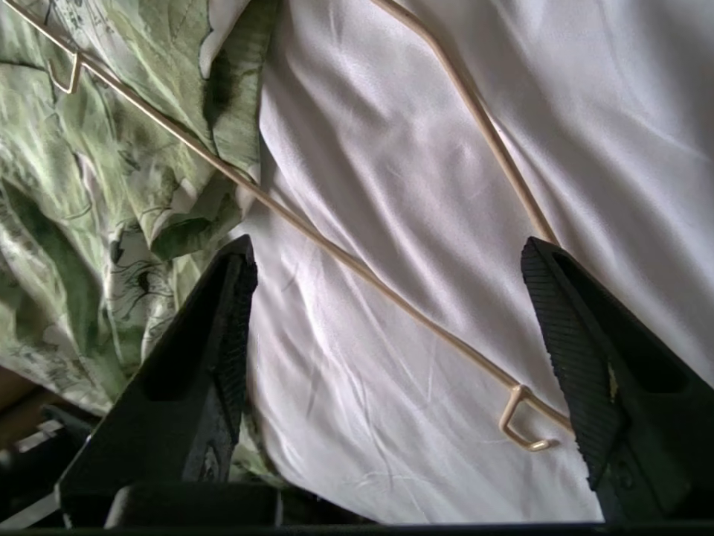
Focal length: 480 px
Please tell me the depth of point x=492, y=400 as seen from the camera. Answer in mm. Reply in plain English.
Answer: Approximately 216 millimetres.
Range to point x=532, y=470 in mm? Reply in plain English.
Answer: I'd say 225 millimetres.
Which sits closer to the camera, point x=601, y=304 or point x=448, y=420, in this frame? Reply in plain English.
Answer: Point x=601, y=304.
